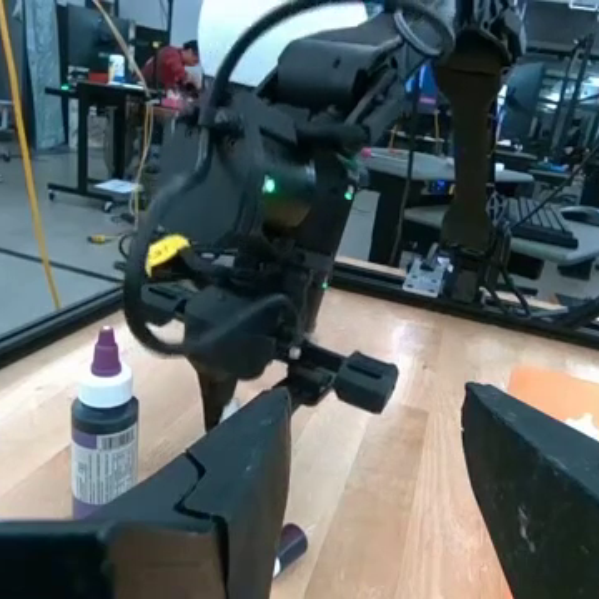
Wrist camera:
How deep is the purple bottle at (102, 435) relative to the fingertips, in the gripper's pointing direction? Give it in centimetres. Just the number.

14.2

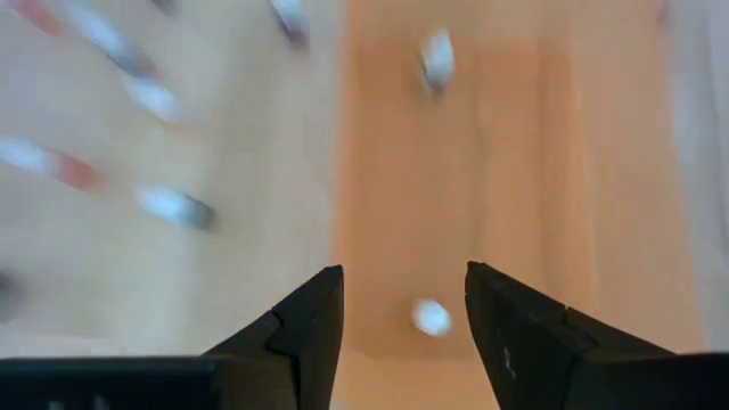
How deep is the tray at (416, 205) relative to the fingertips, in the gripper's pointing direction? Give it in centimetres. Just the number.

14.5

